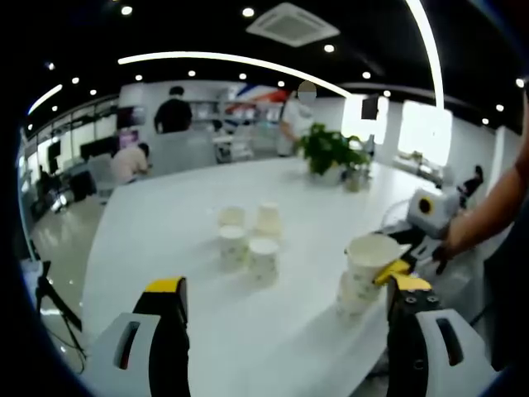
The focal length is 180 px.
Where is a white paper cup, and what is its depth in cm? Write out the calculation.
Location: (232, 215)
Edge pixels: (218, 216), (244, 216)
Apparent size = 244 − 218 = 26 px
Real size ≈ 6.1 cm
Distance = focal length × real size / apparent size = 180 × 6.1 / 26 = 42.2 cm
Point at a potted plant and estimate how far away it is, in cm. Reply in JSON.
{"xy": [329, 155], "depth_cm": 79.0}
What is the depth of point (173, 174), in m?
0.918
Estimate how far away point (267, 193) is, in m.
0.727
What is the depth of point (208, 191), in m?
0.716
